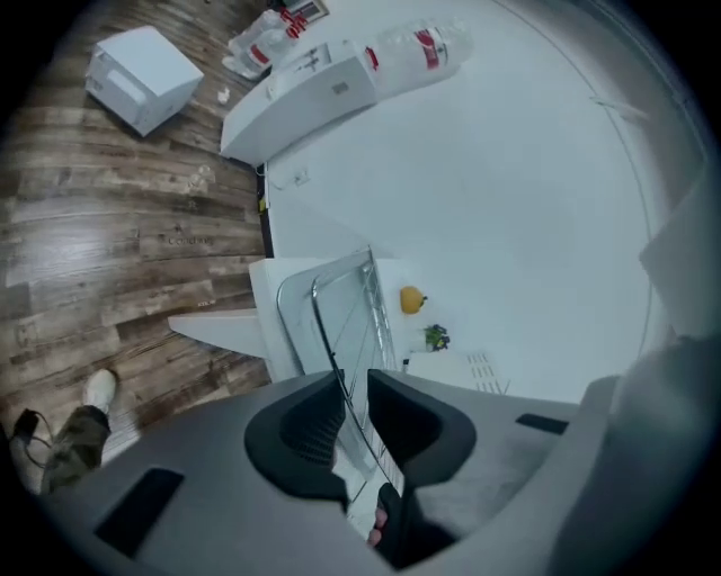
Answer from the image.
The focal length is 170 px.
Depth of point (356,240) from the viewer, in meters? roughly 0.712 meters
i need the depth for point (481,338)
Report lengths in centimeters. roughly 57.3 centimeters
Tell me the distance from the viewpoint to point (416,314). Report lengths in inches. roughly 26.0 inches
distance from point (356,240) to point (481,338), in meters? roughly 0.653 meters
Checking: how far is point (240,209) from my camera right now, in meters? roughly 0.788 meters
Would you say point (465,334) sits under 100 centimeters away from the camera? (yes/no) yes
